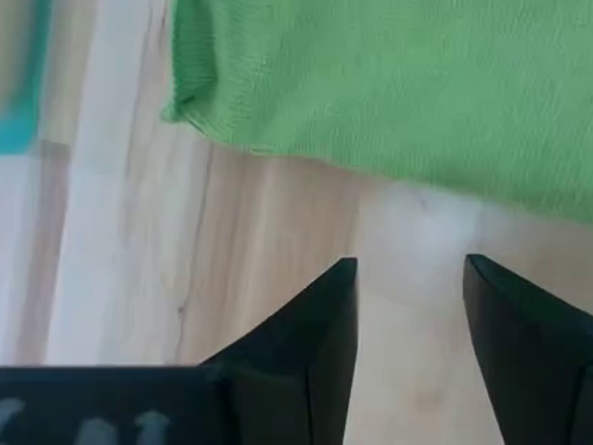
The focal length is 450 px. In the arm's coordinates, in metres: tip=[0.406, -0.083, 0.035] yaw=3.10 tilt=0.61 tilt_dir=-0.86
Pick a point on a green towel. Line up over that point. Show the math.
Green towel: pixel (562, 76)
Spot straight below the gripper: (455, 266)
Offset right in the picture ≈ 0.035 m
Offset up in the picture ≈ 0.054 m
Picture right, in the arm's axes = (cos(yaw), sin(yaw)) = (cos(3.10), sin(3.10)) = (-0.999, 0.042)
Picture up, in the arm's axes = (-sin(yaw), cos(yaw)) = (-0.042, -0.999)
Move = offset right × picture right + offset up × picture up = 0.035 × (-0.999, 0.042) + 0.054 × (-0.042, -0.999) = (-0.037, -0.052) m
Target = tip + move = (0.406, -0.083) + (-0.037, -0.052) = (0.369, -0.135) m
Distance to move = √((-0.037)² + (-0.052)²) = 0.064 m
Already lined up (within 0.02 m)? 0.064 ≥ 0.02, so no
